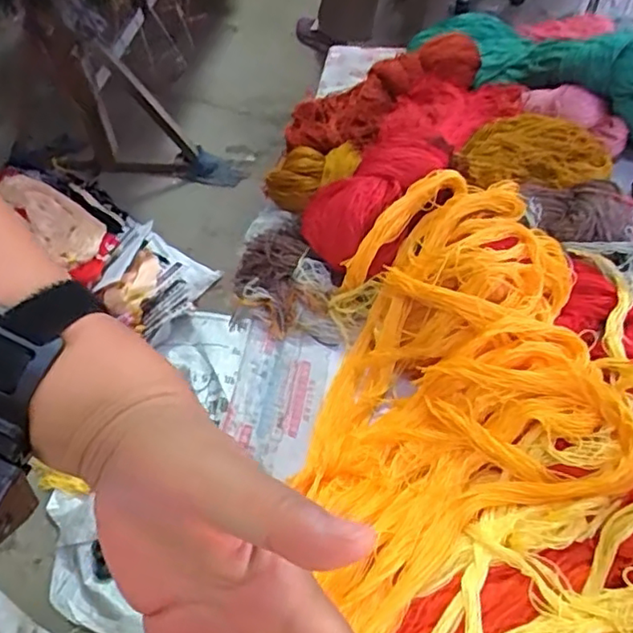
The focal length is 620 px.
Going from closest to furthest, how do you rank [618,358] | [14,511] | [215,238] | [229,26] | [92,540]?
[14,511] → [618,358] → [92,540] → [215,238] → [229,26]

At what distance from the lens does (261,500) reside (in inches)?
7.25

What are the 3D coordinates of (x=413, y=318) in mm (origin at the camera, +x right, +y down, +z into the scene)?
(81, 2, 522)

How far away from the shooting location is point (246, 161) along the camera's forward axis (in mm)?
1605

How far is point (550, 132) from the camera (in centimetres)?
62.1

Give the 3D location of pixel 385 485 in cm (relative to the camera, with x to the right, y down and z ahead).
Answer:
(5.1, 12.7, 46.0)

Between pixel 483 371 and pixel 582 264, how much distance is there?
136mm

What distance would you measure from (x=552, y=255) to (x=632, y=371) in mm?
117

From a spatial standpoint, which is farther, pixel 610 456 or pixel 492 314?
pixel 492 314

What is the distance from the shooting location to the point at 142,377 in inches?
9.70

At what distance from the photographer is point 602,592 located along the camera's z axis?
0.383 m

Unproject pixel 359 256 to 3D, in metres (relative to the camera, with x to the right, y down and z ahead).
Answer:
(0.038, -0.053, 0.554)

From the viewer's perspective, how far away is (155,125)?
152.1cm

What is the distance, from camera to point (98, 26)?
4.453 ft

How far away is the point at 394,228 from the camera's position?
0.552 metres

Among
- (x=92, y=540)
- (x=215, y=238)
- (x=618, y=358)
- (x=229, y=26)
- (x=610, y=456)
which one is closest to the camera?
(x=610, y=456)

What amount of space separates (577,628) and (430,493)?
121 mm

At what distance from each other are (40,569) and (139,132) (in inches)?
40.33

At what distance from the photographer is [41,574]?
1.065 m

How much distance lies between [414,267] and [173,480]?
0.367 metres

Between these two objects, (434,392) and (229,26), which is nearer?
(434,392)

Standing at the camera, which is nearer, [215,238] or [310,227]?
[310,227]

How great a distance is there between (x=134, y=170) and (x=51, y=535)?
944mm
